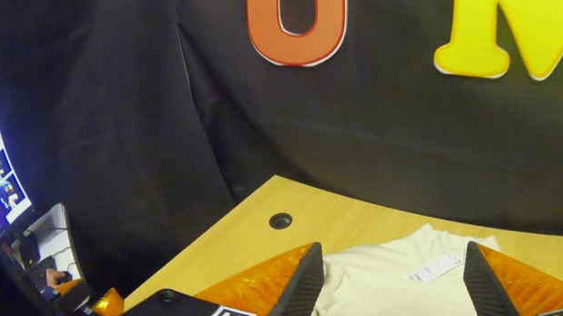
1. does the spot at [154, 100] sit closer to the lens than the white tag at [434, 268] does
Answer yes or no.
no
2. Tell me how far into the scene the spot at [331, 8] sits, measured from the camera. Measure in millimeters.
499 mm
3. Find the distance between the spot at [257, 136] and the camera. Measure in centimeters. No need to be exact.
89 cm
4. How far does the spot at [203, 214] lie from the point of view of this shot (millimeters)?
1022 mm
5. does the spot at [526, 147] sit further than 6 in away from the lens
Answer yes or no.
yes
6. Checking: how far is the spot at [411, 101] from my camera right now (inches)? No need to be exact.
19 in
